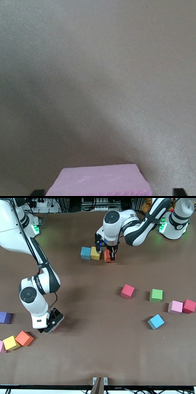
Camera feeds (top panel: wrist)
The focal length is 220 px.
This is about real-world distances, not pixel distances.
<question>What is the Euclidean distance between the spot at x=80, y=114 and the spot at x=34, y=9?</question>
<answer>~92 mm</answer>
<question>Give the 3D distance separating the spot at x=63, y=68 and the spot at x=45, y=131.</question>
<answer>~53 mm</answer>
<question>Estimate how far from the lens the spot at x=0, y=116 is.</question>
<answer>~182 mm</answer>
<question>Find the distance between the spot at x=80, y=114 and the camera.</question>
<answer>~183 mm</answer>
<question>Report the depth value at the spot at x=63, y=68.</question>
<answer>~185 mm</answer>
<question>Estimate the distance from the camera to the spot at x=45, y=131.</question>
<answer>~181 mm</answer>
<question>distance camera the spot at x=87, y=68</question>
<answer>~185 mm</answer>
